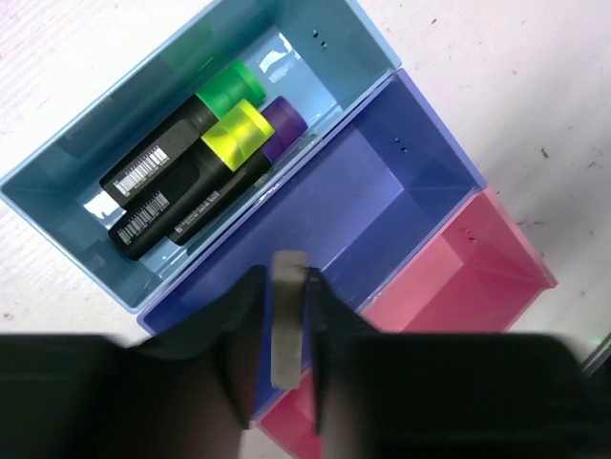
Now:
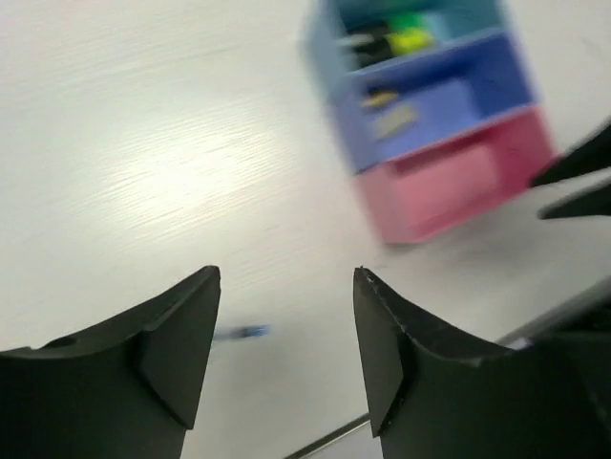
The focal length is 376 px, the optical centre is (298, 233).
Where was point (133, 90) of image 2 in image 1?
out of view
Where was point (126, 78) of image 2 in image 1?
out of view
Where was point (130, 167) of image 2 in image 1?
out of view
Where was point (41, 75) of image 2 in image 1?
out of view
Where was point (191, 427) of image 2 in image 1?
on the gripper
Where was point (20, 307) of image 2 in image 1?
out of view
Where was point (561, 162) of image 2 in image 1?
moved
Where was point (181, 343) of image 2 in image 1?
on the gripper
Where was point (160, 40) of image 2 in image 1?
out of view
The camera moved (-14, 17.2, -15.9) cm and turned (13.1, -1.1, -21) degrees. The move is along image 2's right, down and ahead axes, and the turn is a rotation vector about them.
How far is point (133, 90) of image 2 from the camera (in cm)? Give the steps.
Same point in image 1: out of view, so can't triangulate
Depth: about 34.0 cm
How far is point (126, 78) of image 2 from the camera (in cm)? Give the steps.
Same point in image 1: out of view, so can't triangulate
Depth: about 34.0 cm
